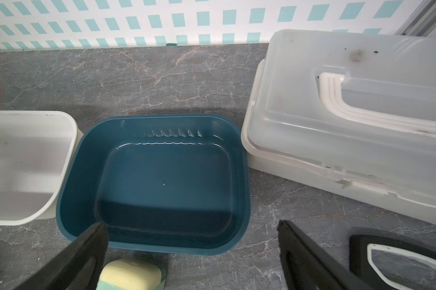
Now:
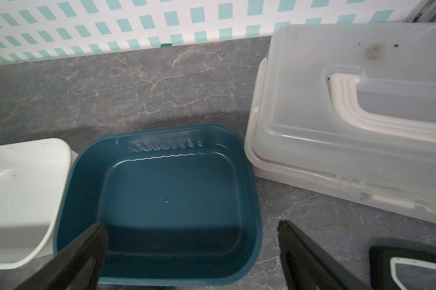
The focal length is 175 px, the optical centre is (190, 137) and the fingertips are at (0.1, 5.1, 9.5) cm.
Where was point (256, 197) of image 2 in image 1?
[248, 186]
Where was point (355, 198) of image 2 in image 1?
[338, 188]
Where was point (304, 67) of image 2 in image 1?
[297, 66]
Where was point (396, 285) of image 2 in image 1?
[372, 269]
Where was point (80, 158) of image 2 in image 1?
[87, 135]
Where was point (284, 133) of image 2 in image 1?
[277, 119]
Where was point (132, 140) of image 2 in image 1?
[137, 124]
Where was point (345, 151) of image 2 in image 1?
[329, 138]
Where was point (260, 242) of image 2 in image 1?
[247, 224]
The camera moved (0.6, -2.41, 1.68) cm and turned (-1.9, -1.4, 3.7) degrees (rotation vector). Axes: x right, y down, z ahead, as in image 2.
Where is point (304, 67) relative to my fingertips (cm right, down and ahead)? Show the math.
Same point in image 1: (297, 66)
Lens distortion: small
With the camera's turn undone = (297, 66) rotated by (1.9, 1.4, -3.7) degrees = (299, 51)
Parallax in y = 51 - 67 = -16 px
Pixels from centre = 51 - 137 = -86 px
Depth = (focal length * move down - pixels from centre * move ahead) / parallax = (175 * (-2.41) - (-86) * 1.68) / (-16) = (-421.75 - (-144.48)) / (-16) = -277.27 / (-16) = 17.3 cm
Right of the camera ≈ 11.3 cm
Down from the camera ≈ -6.5 cm
From the fingertips = (right, down, depth) - fingertips = (11.3, -6.5, 17.3) - (0.1, 5.1, 9.5) = (11.2, -11.6, 7.8) cm
Would closing now pinch that exact spot? no
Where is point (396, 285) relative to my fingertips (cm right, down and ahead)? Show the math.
Same point in image 1: (372, 269)
Lens distortion: small
With the camera's turn undone = (372, 269) rotated by (1.9, 1.4, -3.7) degrees = (385, 251)
Parallax in y = 251 - 285 = -34 px
Pixels from centre = 251 - 137 = 114 px
Depth = (focal length * move down - pixels from centre * move ahead) / parallax = (175 * (-2.41) - 114 * 1.68) / (-34) = (-421.75 - 191.52) / (-34) = -613.27 / (-34) = 18.0 cm
Right of the camera ≈ 21.3 cm
Down from the camera ≈ 14.3 cm
From the fingertips = (right, down, depth) - fingertips = (21.3, 14.3, 18.0) - (0.1, 5.1, 9.5) = (21.2, 9.2, 8.5) cm
Would closing now pinch that exact spot? no
